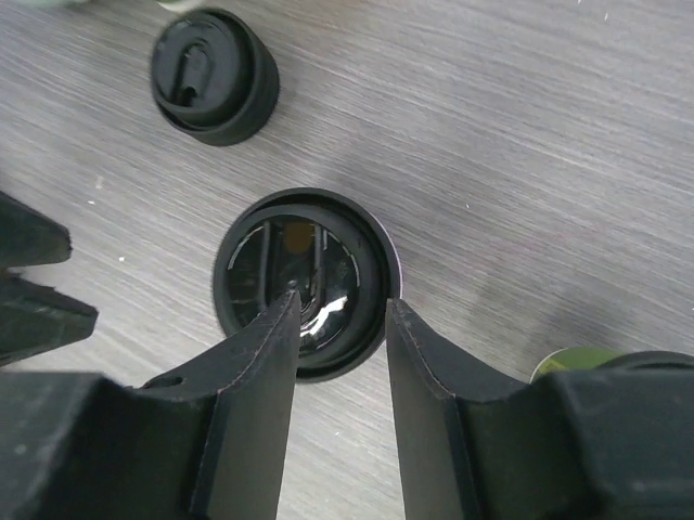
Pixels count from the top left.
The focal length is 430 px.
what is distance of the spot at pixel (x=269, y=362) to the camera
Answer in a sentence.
The spot at pixel (x=269, y=362) sits 9.5 centimetres from the camera.
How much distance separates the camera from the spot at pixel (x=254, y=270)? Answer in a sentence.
The distance between the lens and the spot at pixel (x=254, y=270) is 18.7 centimetres.
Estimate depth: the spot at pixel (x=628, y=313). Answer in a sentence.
The camera is separated from the spot at pixel (x=628, y=313) by 27.1 centimetres.
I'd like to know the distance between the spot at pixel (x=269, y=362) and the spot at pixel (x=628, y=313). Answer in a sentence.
The distance separating the spot at pixel (x=269, y=362) and the spot at pixel (x=628, y=313) is roughly 26.4 centimetres.
